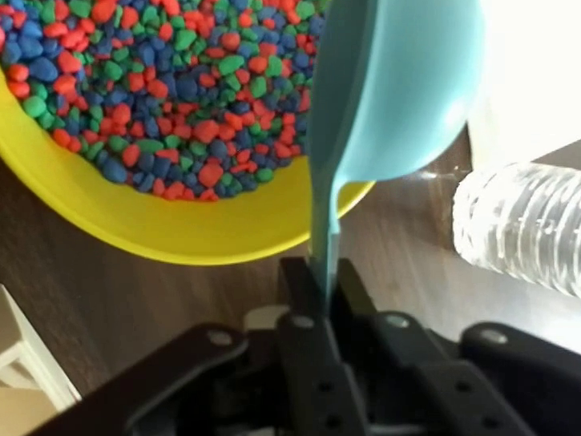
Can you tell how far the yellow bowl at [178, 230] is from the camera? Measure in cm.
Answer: Estimated at 20.5 cm.
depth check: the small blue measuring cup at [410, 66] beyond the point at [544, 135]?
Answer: No
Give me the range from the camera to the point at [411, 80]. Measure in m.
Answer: The point at [411, 80] sits about 0.149 m away.
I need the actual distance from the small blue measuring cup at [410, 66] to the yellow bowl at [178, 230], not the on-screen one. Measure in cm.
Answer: It's about 9.8 cm.
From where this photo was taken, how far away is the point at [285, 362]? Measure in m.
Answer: 0.107 m.
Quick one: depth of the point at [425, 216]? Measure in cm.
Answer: Maybe 35.3 cm.
